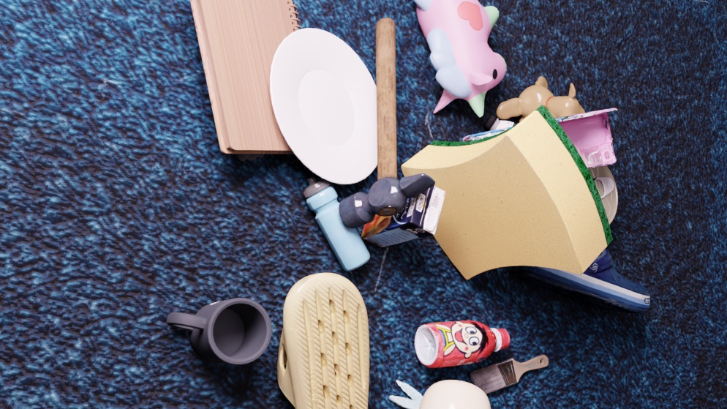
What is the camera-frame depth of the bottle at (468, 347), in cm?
93.5
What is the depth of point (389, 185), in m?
0.872
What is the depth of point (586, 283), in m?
1.008
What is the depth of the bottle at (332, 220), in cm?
86.9
